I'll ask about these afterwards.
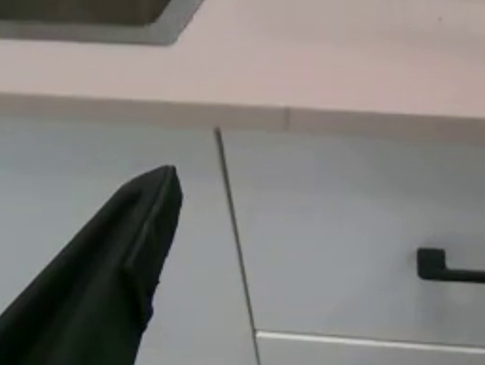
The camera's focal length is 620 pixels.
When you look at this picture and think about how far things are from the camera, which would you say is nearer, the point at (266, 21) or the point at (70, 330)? point at (70, 330)
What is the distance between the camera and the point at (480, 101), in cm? 31.9
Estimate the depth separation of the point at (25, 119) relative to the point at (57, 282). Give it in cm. 30.4
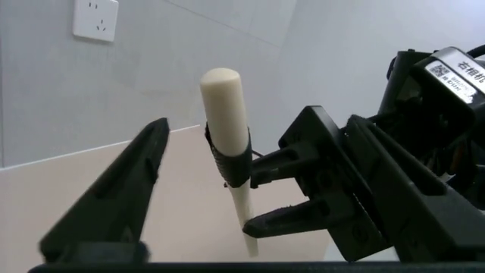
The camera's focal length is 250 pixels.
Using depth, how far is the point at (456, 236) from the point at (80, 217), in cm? 10.6
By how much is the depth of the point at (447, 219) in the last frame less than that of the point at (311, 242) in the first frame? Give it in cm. 34.8
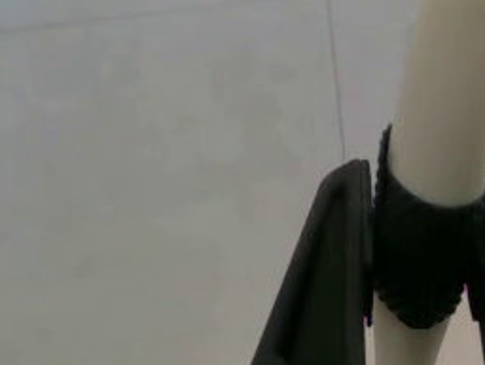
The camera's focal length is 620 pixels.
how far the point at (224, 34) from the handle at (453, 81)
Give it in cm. 42.8
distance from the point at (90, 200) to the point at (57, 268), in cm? 5.9
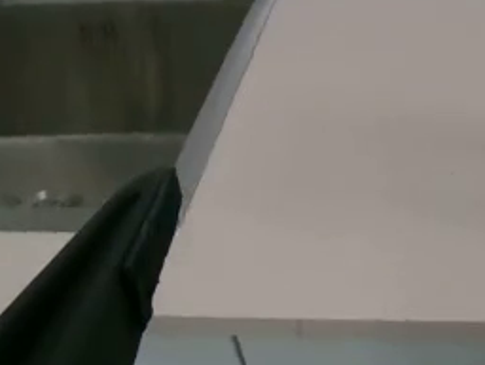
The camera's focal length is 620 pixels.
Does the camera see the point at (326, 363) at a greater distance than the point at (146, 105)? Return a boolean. false
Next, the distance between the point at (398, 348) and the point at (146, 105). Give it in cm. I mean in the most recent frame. 49.5
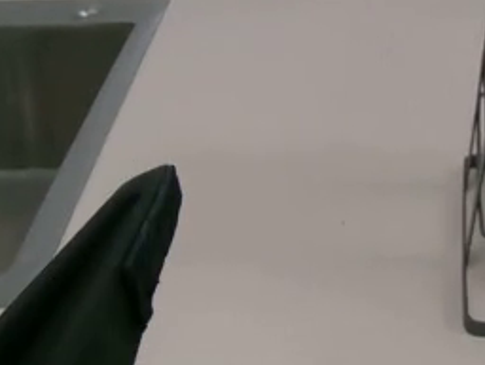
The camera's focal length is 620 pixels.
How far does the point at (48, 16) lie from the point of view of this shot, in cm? 66.0
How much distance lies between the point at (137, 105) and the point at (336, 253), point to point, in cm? 22.5
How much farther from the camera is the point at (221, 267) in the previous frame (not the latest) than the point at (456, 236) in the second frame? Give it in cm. 29.5
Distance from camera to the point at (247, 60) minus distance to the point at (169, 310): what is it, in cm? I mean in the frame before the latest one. 21.0
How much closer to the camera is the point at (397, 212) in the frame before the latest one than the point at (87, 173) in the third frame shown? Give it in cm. 12.2
